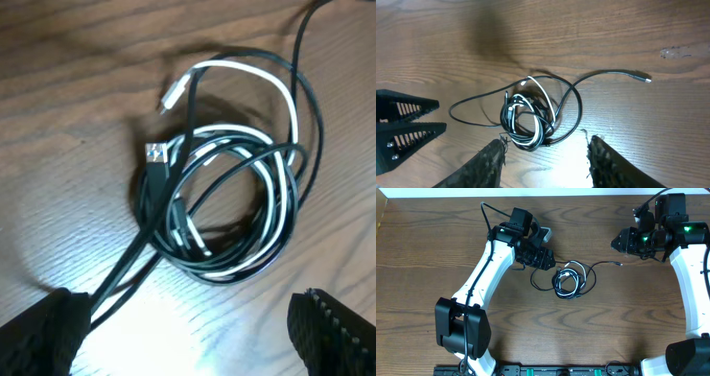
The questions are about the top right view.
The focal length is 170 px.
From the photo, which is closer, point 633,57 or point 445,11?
point 633,57

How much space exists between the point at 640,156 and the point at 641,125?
0.05 meters

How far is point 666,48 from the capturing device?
0.25 meters

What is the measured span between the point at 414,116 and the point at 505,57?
204 mm

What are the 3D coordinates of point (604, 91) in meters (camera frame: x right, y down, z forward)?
(0.110, -0.003, 0.296)

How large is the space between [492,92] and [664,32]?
1.154 feet

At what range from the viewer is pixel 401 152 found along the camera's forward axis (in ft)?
0.72

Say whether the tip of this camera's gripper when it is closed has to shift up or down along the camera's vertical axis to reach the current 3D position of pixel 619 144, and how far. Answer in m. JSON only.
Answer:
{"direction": "down", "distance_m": 0.054}

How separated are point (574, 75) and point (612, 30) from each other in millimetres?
99

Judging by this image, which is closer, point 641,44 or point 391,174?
point 641,44

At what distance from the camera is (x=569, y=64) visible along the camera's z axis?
1.050 ft

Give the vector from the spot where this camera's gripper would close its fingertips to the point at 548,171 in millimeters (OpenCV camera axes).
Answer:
(15, 131, 262)

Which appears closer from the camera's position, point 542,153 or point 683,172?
point 683,172

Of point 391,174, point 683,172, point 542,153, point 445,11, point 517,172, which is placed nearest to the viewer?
point 683,172

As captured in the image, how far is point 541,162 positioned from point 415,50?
52.0cm

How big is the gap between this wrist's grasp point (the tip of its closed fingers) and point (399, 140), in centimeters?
22.0

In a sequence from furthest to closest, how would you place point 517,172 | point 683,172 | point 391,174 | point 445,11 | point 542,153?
point 391,174 > point 445,11 > point 517,172 > point 542,153 > point 683,172

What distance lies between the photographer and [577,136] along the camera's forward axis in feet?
1.06

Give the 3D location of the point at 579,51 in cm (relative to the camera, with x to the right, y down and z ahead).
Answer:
(6.9, -7.5, 31.0)

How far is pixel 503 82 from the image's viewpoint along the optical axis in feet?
1.28

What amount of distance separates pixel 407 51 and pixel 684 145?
0.76 m

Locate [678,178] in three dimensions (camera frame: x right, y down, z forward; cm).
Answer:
(21.1, 13.1, 25.8)

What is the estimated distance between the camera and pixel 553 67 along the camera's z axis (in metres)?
0.33

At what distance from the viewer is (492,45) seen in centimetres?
39.6

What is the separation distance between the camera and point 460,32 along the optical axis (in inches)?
17.28

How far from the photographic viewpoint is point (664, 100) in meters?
0.26

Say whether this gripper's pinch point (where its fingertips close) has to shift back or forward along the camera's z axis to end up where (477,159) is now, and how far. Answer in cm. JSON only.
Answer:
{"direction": "back", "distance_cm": 2.0}
